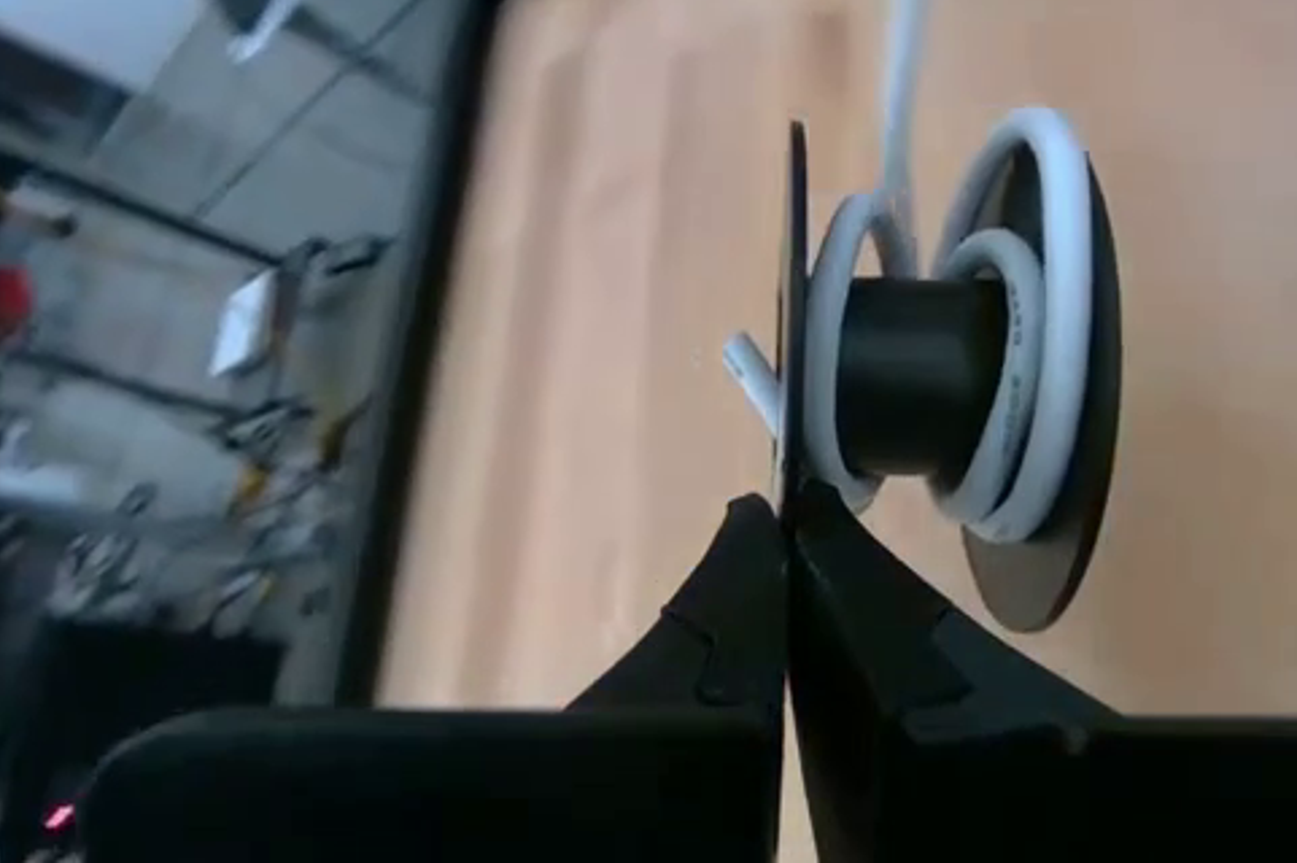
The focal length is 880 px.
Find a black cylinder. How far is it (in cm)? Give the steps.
Location: (926, 324)
Edges: (908, 474), (930, 281)
Size in pixels = √((930 − 908)² + (474 − 281)²) = 194 px
Physical size ≈ 2.6 cm
Depth = focal length × physical size ÷ size in pixels = 880 × 2.6 ÷ 194 = 11.8 cm
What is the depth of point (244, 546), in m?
2.413
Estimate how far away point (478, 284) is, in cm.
37.9
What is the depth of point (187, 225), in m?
2.618
